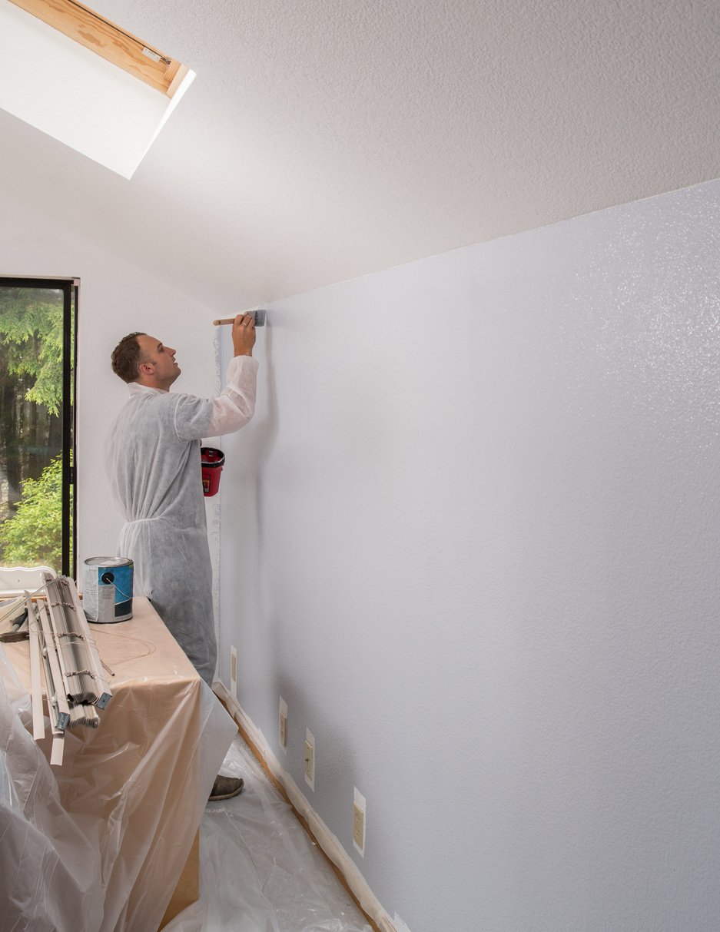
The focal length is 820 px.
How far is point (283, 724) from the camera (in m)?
2.68
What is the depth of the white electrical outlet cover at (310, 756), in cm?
239.6
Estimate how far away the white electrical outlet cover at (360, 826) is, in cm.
202.0
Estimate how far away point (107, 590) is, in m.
2.17
